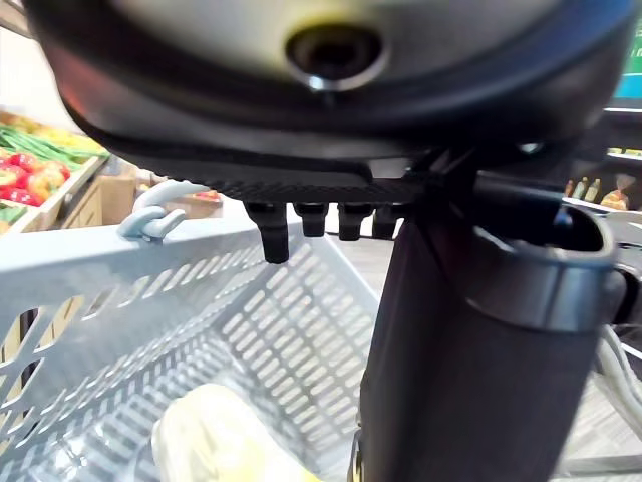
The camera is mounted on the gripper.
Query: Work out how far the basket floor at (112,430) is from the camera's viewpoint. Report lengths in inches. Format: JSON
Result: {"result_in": 9.4}
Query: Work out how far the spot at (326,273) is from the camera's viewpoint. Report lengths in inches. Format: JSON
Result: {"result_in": 13.2}
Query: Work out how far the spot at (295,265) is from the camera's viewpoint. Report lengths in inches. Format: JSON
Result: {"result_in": 13.4}
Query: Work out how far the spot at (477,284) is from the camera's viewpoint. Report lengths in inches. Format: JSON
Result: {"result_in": 1.9}
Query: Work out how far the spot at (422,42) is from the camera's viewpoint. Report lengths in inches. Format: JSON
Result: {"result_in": 1.6}
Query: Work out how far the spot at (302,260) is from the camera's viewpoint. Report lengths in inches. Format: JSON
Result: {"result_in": 13.3}
